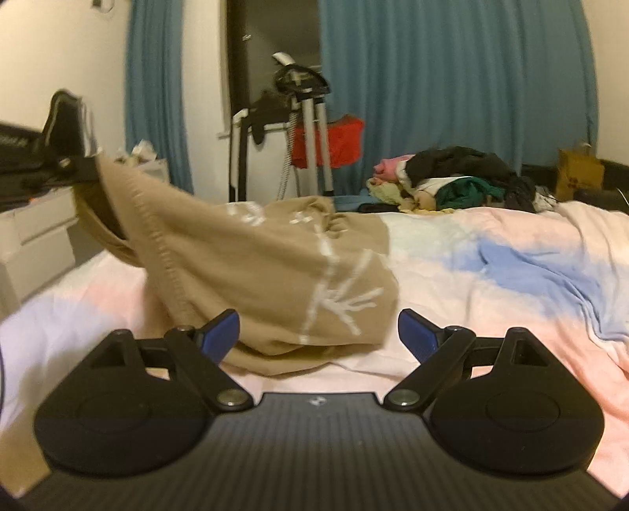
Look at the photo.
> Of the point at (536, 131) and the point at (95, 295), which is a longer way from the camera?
point at (536, 131)
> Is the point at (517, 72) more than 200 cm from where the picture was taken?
nope
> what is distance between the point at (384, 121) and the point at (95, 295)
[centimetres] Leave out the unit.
136.3
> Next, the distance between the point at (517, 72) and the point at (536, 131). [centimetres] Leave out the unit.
32.9
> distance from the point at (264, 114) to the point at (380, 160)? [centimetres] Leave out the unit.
70.6
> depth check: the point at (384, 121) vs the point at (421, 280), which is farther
point at (384, 121)
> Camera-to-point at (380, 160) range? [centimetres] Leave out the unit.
137.7
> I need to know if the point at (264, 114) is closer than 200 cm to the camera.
yep
